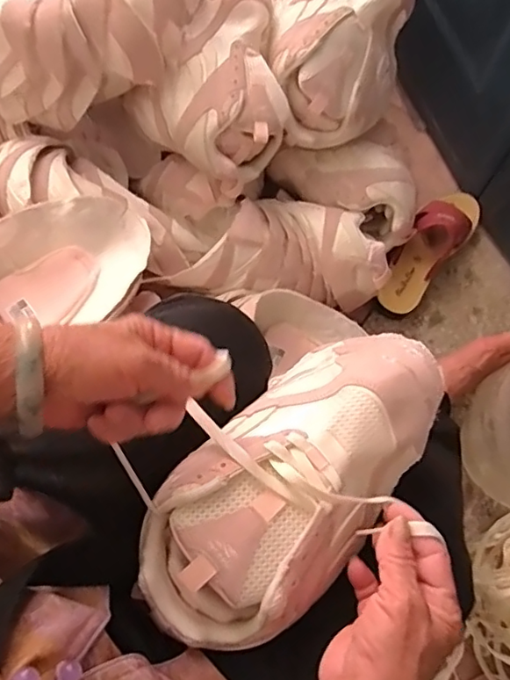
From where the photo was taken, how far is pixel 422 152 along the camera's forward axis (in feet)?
3.043

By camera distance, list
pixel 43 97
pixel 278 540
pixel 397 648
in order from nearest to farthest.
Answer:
pixel 397 648 → pixel 278 540 → pixel 43 97

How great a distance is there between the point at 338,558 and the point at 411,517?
70mm

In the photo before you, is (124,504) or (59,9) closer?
(124,504)

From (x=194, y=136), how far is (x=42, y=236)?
215 millimetres

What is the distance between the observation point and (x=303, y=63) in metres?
0.679

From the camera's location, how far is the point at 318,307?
714mm

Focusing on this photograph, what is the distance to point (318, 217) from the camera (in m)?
0.744

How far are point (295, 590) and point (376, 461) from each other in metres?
0.104

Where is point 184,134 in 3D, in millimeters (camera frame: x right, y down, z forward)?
(-84, -245, 691)

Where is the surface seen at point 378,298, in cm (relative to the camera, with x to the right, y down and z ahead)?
(17.7, -5.9, 80.5)

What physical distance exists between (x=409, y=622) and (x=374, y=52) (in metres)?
0.652

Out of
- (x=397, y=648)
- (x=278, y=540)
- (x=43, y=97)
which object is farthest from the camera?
(x=43, y=97)

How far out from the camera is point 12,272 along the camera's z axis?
65.7cm

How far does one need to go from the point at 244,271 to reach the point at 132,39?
0.913 ft

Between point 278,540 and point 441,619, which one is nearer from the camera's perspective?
point 441,619

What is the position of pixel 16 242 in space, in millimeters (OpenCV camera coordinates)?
(-271, -109, 648)

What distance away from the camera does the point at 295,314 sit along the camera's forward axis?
714mm

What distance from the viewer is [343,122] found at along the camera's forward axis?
71.6cm

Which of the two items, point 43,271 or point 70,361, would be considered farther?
point 43,271

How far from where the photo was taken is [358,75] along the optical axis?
69.1cm

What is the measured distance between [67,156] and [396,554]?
64.4 centimetres

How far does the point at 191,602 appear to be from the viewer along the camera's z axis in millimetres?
380
